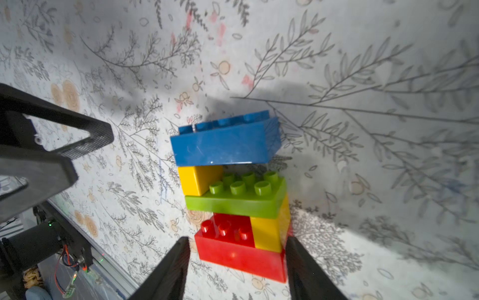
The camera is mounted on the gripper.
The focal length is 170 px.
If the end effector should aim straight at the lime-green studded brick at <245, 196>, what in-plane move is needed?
right 0.4 cm / up 2.3 cm

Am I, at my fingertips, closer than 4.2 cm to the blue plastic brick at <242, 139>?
no

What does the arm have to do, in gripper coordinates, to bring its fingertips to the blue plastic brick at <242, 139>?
right 0.2 cm / up 5.4 cm / forward 1.6 cm

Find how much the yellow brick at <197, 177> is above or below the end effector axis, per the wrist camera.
up 2.5 cm

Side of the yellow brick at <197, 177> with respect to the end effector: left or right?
left

